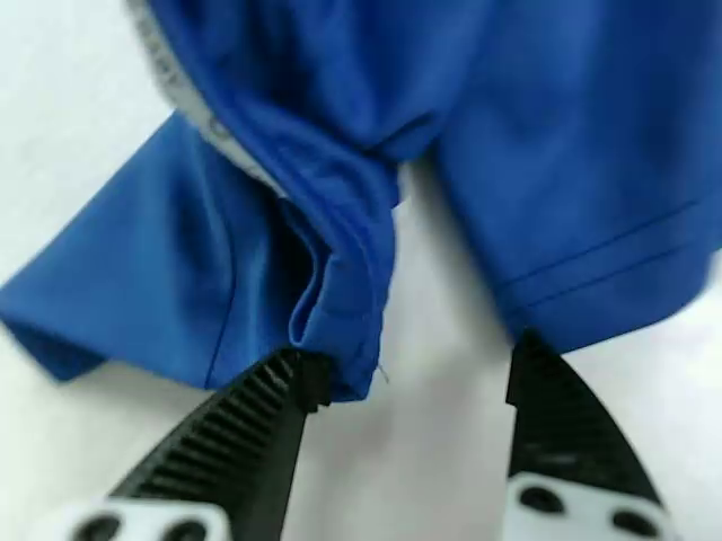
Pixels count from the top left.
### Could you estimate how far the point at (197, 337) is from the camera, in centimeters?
15.6cm

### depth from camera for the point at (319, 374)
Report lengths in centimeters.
11.9cm

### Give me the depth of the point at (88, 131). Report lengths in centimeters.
18.1cm

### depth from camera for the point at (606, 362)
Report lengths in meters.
0.138m

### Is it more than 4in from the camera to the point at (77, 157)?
Yes

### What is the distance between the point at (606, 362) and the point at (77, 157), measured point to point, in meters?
0.183m

